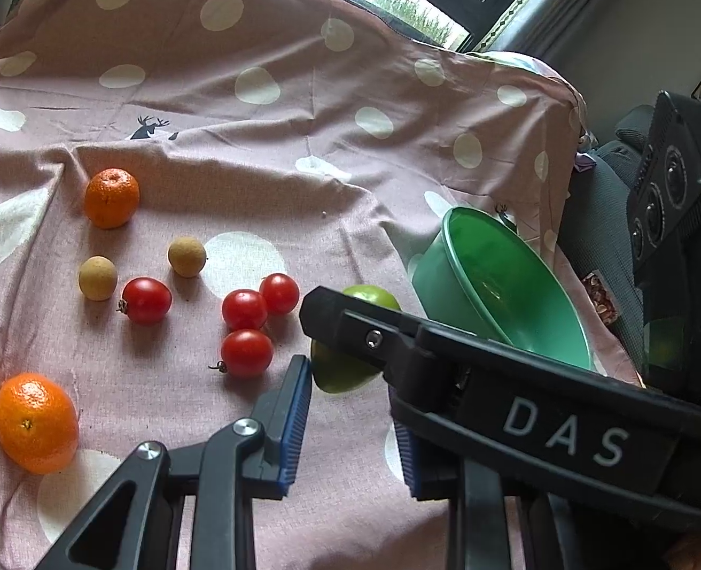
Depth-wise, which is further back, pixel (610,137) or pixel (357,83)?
Looks like pixel (610,137).
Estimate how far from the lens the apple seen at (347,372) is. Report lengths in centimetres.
It's about 11.1 cm away.
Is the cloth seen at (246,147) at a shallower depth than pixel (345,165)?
yes
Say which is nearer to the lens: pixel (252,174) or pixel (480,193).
Pixel (252,174), it seems.
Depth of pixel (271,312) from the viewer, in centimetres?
It's 21.1 cm away.
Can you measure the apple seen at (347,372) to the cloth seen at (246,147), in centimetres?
Just about 28.9 cm.
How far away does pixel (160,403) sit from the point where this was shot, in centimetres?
The camera is 14.6 cm from pixel (160,403).
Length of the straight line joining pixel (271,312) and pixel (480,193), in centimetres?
The distance is about 49.7 cm.
